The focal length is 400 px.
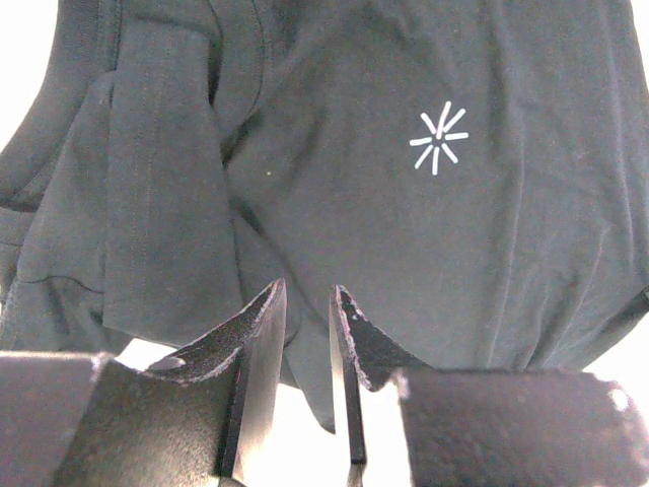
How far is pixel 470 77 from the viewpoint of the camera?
27.8 cm

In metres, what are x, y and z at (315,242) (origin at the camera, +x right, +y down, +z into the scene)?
(-0.005, -0.002, 0.298)

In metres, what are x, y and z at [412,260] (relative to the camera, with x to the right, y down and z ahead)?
(0.076, 0.012, 0.339)

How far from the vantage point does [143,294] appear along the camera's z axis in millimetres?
253

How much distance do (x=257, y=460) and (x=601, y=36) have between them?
14.80 inches

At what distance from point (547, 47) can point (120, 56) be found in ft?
0.94

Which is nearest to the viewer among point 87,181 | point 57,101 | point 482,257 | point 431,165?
point 57,101

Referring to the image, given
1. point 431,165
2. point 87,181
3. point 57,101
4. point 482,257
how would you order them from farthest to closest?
point 482,257 → point 431,165 → point 87,181 → point 57,101

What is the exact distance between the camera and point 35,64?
7.61 inches

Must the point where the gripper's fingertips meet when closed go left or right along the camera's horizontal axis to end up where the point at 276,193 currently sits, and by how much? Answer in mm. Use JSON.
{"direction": "left", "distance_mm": 26}

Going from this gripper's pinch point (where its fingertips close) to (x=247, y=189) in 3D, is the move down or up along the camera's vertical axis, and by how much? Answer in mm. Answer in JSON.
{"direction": "up", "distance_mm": 55}

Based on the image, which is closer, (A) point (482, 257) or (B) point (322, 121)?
(B) point (322, 121)

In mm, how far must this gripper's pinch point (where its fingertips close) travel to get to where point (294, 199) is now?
136

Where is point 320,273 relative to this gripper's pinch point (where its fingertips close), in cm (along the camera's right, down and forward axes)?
(0.4, 0.4, 16.4)

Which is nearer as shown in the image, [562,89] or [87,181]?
[87,181]

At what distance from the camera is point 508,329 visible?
0.44m

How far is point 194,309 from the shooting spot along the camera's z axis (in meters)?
0.28

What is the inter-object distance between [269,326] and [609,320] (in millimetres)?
565

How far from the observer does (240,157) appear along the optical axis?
24.9 centimetres

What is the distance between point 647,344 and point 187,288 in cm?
66.1

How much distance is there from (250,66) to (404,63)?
0.10 m

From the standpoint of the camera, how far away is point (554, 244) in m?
0.40

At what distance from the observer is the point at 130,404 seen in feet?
0.12

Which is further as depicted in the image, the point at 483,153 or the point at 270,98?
the point at 483,153

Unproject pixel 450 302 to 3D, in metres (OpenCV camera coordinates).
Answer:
(0.123, 0.055, 0.382)

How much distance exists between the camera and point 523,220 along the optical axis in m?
0.36

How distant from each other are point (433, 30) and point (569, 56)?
4.95 inches
